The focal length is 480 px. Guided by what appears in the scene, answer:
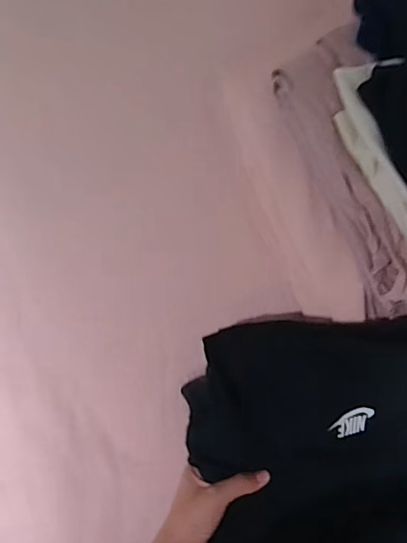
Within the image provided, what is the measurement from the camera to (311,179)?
48.2 cm

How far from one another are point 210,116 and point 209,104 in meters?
0.012

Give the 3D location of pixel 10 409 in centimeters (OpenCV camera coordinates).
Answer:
(-22.5, 16.7, 59.6)

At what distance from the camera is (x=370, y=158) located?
0.432 metres

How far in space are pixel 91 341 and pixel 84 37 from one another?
1.106 ft

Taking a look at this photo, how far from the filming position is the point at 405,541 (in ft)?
1.517

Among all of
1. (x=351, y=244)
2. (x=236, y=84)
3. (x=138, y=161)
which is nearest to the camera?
(x=351, y=244)

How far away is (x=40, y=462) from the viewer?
1.938 feet

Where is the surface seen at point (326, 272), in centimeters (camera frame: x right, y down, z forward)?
(13.0, 0.2, 48.9)

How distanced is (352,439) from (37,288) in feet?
1.298

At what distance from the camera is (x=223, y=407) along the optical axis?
48.3cm

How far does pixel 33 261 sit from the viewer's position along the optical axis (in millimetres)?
585

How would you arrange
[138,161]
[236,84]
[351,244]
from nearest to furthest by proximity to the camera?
[351,244] < [236,84] < [138,161]

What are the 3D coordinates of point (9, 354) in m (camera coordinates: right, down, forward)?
(-0.223, 0.100, 0.594)

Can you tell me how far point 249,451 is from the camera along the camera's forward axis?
48.1 cm

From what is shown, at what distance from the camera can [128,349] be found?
0.566m

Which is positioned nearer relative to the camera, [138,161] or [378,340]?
[378,340]

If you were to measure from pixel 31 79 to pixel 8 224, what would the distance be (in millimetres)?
160

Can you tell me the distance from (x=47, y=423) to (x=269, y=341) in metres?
0.292

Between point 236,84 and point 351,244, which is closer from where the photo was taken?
point 351,244

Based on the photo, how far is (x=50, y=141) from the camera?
0.579 meters

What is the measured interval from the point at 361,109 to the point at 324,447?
0.340 metres

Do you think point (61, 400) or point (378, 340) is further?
point (61, 400)
